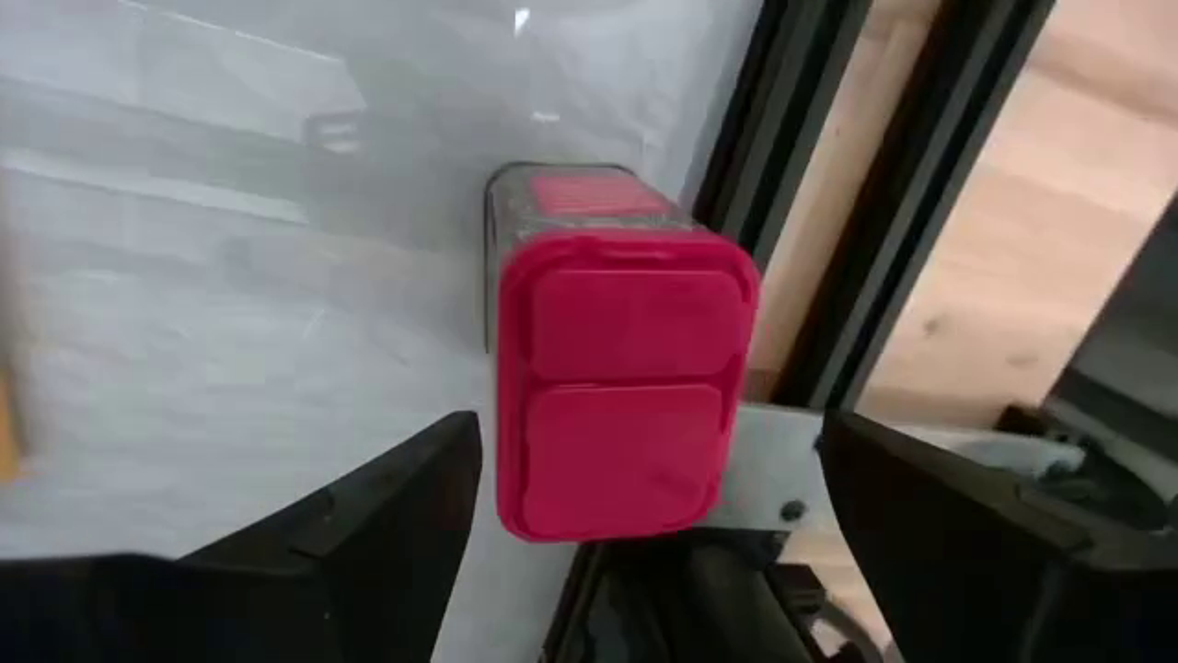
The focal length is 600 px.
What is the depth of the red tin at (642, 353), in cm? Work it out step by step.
Actual size ≈ 4.7 cm
Opposite edges: (496, 353), (746, 353)
Size in pixels = 746 - 496 = 250 px
Depth = focal length × actual size / size in pixels = 600 × 4.7 / 250 = 11.3 cm
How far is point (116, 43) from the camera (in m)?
0.14
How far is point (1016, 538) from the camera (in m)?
0.06
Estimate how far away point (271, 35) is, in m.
0.15
